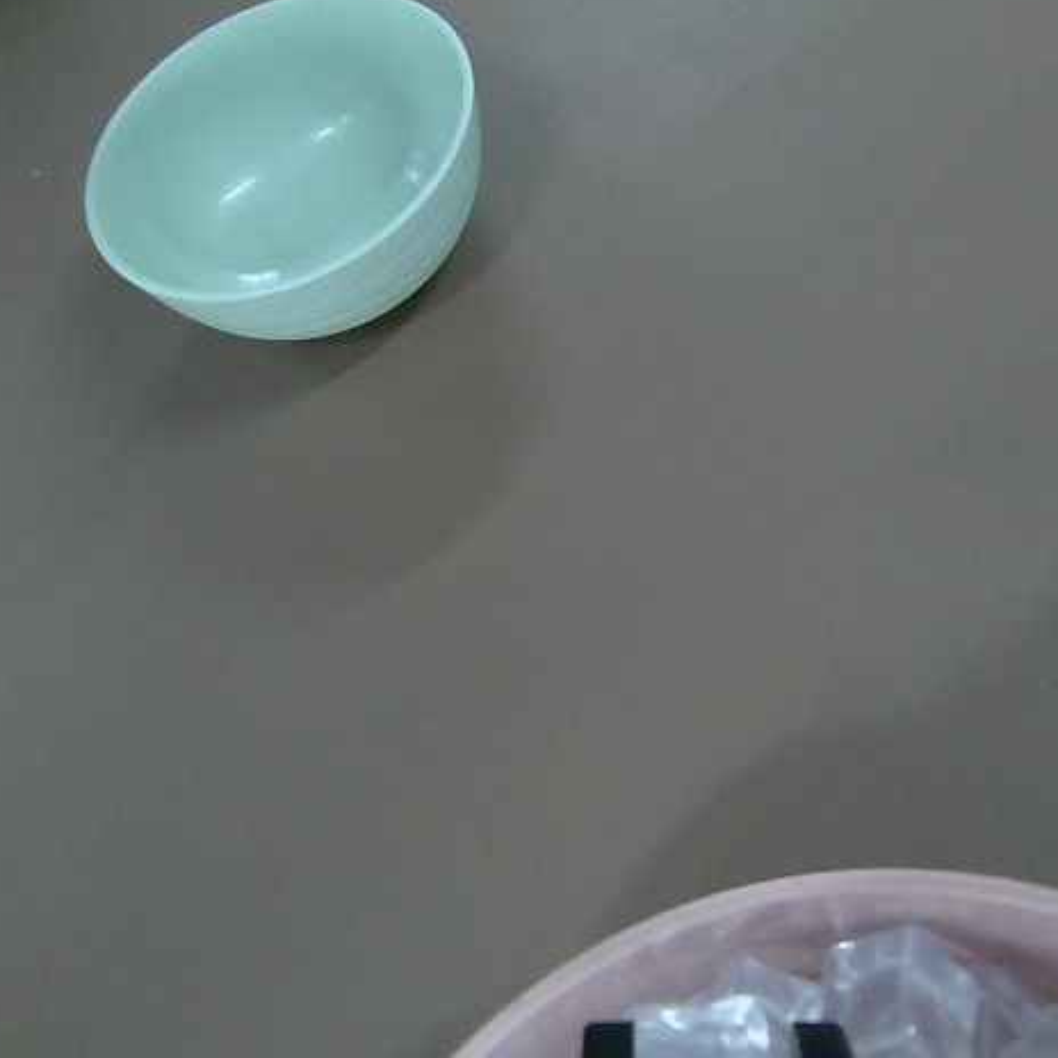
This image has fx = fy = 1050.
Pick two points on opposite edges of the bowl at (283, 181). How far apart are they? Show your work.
True size ≈ 13.4 cm
Opposite edges: (85, 192), (477, 143)
Size in pixels = sqrt((477 - 85)^2 + (192 - 143)^2) = 395 px
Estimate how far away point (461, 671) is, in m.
0.307
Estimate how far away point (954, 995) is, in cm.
17.5
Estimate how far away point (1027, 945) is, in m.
0.175
